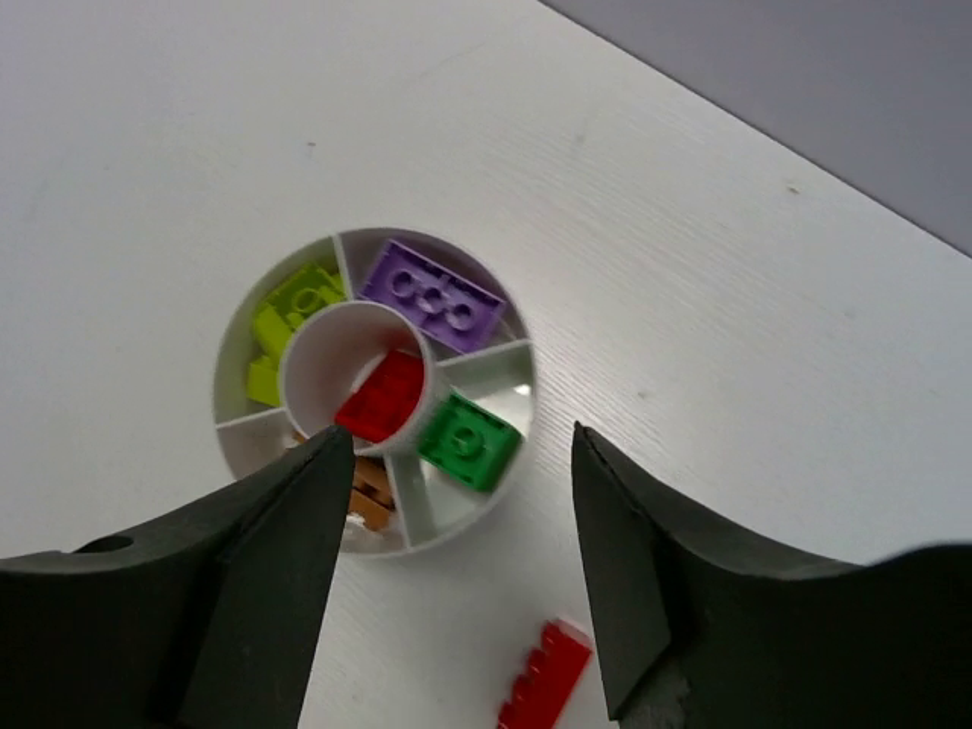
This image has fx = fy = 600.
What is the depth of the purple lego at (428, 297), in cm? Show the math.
Actual span ≈ 6.1 cm
Edge pixels: (375, 267), (491, 332)
Span in pixels = √((491 − 375)² + (332 − 267)²) = 133 px
Depth = focal length × actual span ÷ span in pixels = 600 × 6.1 ÷ 133 = 27.5 cm
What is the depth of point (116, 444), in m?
0.364
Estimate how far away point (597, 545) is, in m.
0.113
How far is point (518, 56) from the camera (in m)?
0.385
